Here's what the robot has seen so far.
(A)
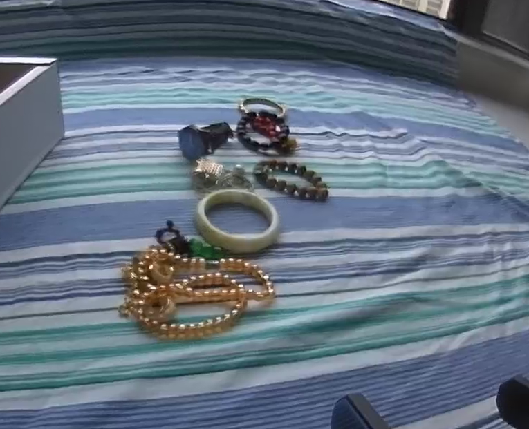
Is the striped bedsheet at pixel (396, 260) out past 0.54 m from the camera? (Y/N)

N.

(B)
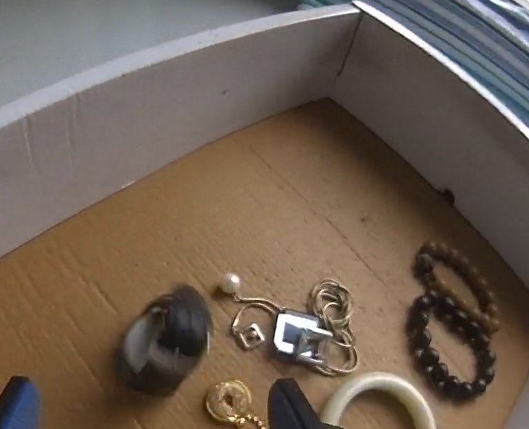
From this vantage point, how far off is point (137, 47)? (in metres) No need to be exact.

0.40

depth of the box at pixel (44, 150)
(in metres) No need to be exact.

0.19

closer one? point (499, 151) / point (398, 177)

point (499, 151)

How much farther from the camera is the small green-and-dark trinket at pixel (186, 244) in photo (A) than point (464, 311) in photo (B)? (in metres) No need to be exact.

0.07

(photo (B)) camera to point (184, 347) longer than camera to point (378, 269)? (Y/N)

N.

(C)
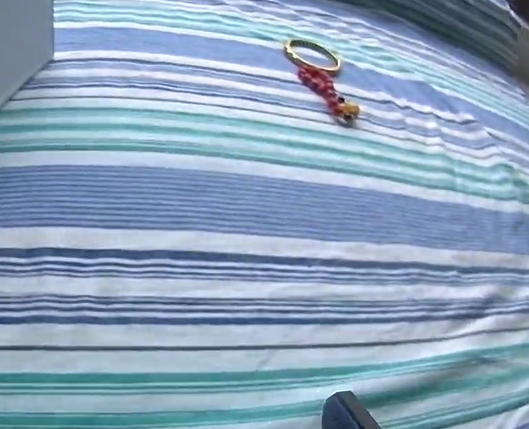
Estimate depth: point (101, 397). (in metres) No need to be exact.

0.18

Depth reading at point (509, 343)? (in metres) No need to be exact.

0.30

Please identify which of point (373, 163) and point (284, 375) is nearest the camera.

point (284, 375)

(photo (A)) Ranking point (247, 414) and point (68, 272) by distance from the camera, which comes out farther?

point (68, 272)

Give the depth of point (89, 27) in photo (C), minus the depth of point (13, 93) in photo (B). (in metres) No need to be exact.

0.06

